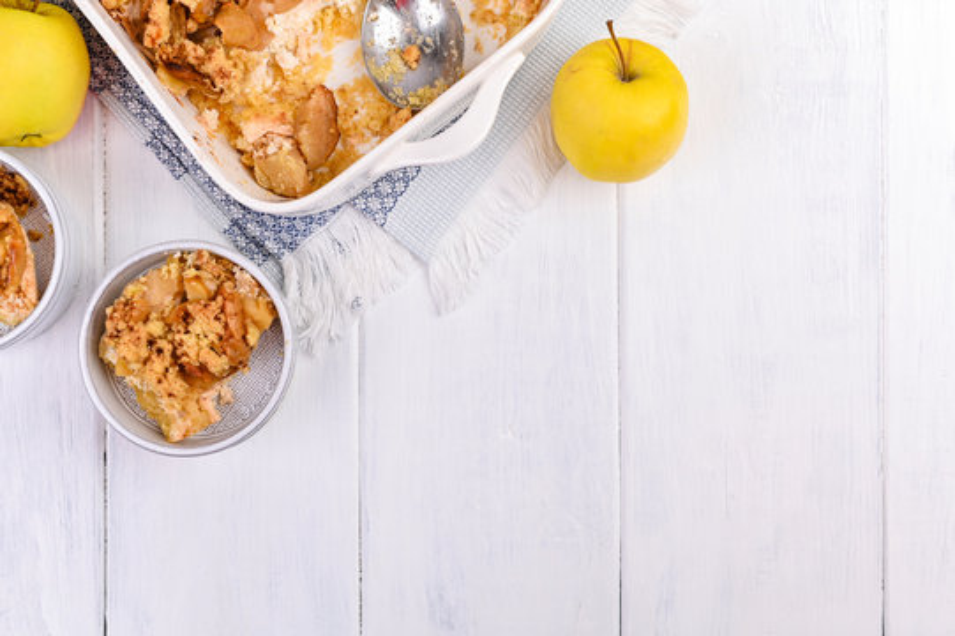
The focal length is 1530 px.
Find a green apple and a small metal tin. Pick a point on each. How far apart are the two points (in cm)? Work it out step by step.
Green apple: pixel (620, 110), depth ≈ 79.5 cm
Small metal tin: pixel (244, 386), depth ≈ 84.1 cm
Difference in the image plane ≈ 24.8 cm
Depth difference = 84.1 - 79.5 = 4.6 cm
Total distance = √(difference in the image plane² + depth difference²) = √(24.8² + 4.6²) = 25.2 cm
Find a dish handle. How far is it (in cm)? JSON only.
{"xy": [461, 128], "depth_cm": 77.1}
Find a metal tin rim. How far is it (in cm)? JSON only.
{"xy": [285, 338], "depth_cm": 82.2}
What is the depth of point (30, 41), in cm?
79.6
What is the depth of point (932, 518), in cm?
87.7
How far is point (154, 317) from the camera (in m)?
0.818
